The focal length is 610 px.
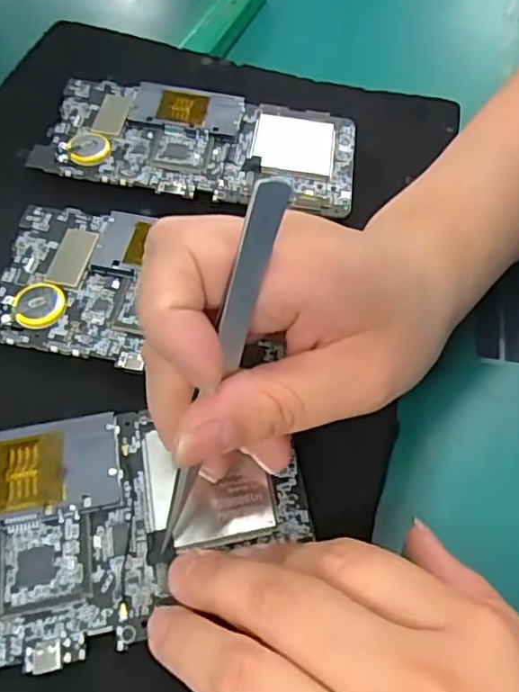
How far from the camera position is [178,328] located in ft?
0.494

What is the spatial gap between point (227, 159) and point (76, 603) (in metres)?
0.202

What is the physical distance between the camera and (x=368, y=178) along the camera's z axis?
0.303 m

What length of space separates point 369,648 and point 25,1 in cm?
70.2

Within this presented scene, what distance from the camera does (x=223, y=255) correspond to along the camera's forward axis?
0.152 m

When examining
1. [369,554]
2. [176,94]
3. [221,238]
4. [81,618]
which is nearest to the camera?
[221,238]

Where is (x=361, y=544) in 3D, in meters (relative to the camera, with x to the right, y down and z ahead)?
(0.029, 0.055, 0.178)

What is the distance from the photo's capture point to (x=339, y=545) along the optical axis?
0.584ft

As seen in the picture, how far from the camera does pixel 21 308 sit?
249mm

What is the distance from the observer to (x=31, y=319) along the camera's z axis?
246 mm

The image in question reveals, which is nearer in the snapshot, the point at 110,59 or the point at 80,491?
the point at 80,491

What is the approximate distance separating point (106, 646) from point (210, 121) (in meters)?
0.234

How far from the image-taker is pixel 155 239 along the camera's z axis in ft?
0.502

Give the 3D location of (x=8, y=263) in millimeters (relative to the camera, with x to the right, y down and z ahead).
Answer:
(-107, -36, 261)

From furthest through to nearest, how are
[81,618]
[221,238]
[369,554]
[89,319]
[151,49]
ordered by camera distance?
[151,49] > [89,319] > [81,618] > [369,554] > [221,238]

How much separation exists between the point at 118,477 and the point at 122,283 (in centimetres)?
8.4

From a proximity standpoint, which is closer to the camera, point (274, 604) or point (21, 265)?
point (274, 604)

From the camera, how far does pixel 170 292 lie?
0.488 feet

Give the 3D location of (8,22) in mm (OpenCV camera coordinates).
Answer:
(-275, -354, 641)

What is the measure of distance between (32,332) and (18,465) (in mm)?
55

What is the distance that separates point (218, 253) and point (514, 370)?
154mm

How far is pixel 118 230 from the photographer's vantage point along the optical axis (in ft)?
0.888

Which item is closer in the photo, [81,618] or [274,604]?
[274,604]
